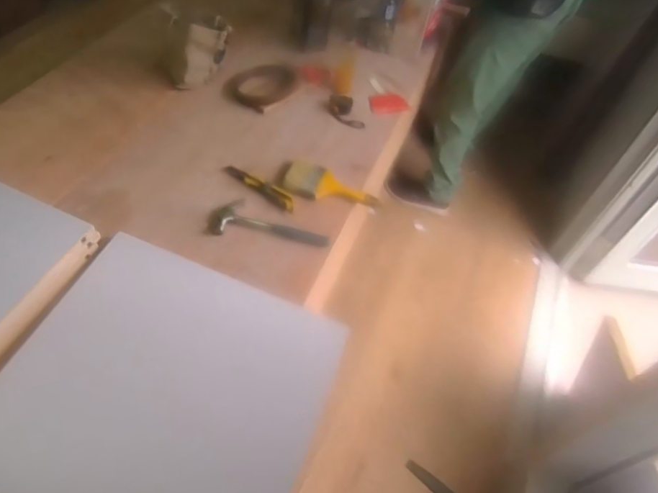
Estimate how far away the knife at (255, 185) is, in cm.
113.4
